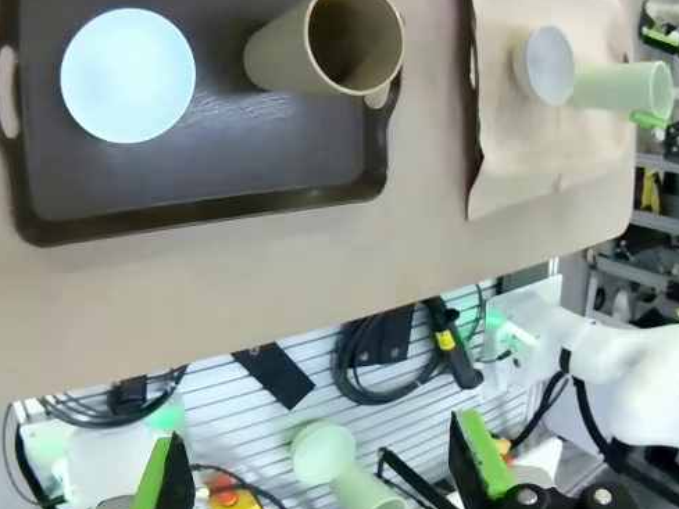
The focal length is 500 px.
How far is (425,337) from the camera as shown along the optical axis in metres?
0.907

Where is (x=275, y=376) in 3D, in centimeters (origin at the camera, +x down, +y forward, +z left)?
(19.3, 77.5, 9.9)

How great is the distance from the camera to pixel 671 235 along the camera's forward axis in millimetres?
2075

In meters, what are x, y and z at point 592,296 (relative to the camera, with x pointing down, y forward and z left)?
(0.217, 2.413, -1.325)

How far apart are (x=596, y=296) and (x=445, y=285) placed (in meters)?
2.074

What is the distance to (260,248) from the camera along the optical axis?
0.556 metres

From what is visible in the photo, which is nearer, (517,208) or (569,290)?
(517,208)

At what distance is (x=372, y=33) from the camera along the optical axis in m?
0.394

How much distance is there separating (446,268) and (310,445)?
374 mm

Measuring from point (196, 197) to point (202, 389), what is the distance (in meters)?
0.352

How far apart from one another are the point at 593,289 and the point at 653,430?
1921 millimetres

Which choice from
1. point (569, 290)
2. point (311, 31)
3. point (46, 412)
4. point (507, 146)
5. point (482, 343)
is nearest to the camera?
point (311, 31)

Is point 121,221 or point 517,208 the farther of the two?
point 517,208

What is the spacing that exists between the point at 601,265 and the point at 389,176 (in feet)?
6.892

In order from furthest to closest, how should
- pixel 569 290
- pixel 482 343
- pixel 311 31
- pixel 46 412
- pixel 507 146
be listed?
pixel 569 290
pixel 482 343
pixel 507 146
pixel 46 412
pixel 311 31

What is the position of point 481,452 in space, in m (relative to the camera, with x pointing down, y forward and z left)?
(0.048, 0.114, -0.035)

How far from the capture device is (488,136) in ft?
2.234

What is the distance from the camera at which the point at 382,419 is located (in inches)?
37.19

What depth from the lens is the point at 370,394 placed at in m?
0.898

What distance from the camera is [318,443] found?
82.1cm

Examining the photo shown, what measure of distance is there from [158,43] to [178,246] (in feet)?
0.675

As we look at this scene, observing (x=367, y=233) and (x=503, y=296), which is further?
(x=503, y=296)

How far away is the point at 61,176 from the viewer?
41.3 centimetres
